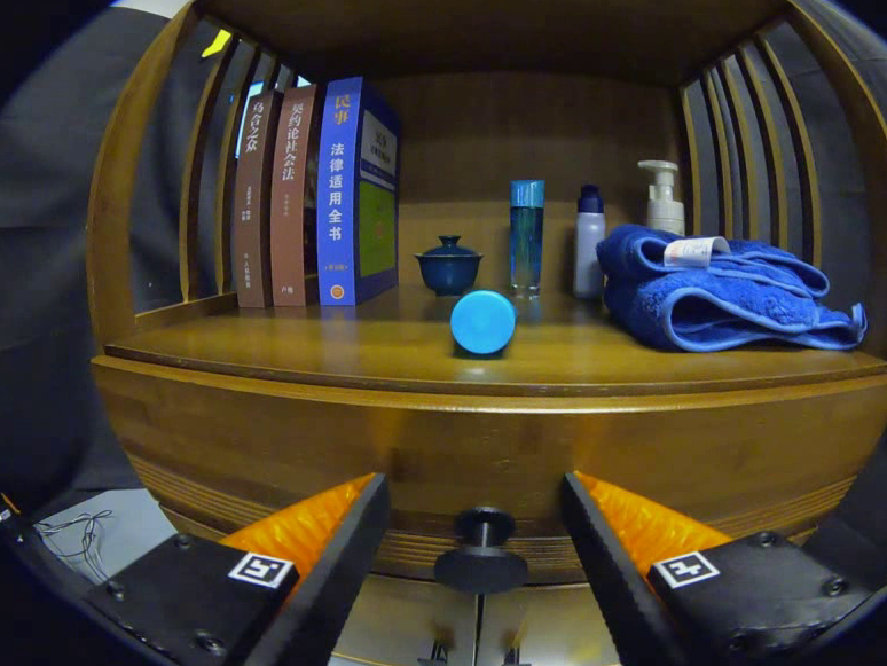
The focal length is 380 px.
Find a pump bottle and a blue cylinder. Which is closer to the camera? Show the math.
Pump bottle: pixel (664, 201), depth ≈ 36.0 cm
Blue cylinder: pixel (483, 321), depth ≈ 18.3 cm
Depths: 18.3 < 36.0
Answer: blue cylinder
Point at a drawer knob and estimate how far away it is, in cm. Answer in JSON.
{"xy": [481, 558], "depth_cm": 10.9}
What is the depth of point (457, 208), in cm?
46.3
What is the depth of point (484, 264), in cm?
48.2
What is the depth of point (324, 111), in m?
0.283
